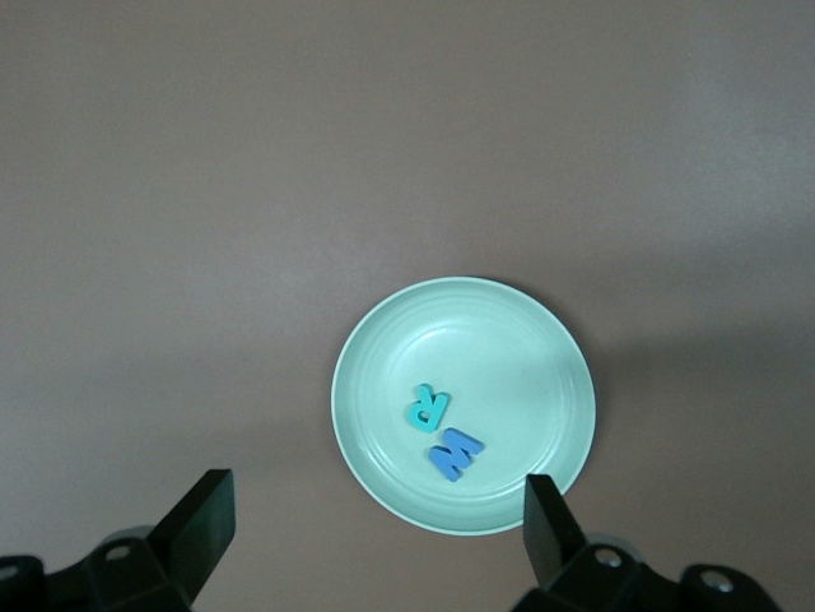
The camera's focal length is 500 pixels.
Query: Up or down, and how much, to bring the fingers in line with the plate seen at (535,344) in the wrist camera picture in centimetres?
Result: Up 1.8 cm.
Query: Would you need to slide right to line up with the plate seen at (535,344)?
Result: Yes.
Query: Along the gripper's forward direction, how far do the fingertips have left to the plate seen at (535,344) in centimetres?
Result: ~21.3 cm.
